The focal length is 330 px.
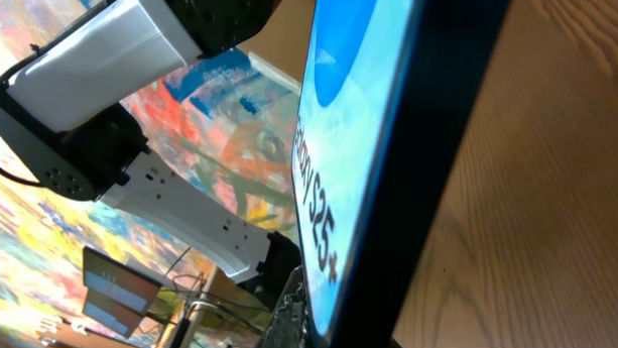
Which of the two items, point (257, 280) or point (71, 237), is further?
point (71, 237)

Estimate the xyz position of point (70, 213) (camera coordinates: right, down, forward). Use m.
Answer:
(-1.149, 0.189, 1.568)

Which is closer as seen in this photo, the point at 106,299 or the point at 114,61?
the point at 114,61

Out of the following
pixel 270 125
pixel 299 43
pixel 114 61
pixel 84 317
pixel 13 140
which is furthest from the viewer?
pixel 84 317

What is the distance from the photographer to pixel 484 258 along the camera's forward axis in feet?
1.089

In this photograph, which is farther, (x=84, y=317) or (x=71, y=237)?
(x=84, y=317)

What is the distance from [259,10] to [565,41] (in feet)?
1.271

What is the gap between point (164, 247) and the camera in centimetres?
163.3

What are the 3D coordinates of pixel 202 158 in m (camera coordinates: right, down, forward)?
(-0.390, -0.055, 1.198)

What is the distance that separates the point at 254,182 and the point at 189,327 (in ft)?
2.627

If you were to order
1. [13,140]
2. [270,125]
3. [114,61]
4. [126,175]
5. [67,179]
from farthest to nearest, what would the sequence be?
[270,125] → [126,175] → [67,179] → [13,140] → [114,61]

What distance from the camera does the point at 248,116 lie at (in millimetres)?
1054

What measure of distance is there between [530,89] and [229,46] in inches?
14.55

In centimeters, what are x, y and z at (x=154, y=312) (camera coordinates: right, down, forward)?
(-99.0, 88.7, 209.7)

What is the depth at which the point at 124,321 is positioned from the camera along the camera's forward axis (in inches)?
75.44

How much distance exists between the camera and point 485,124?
433 mm

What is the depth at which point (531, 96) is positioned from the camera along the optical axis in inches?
15.09

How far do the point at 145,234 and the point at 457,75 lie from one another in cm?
177.7

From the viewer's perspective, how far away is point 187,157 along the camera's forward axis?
3.951 ft

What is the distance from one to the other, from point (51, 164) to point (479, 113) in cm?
50.3

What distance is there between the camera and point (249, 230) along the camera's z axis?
421 millimetres

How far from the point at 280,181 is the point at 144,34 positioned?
3.305ft

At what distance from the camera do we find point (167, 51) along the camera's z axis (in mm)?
213
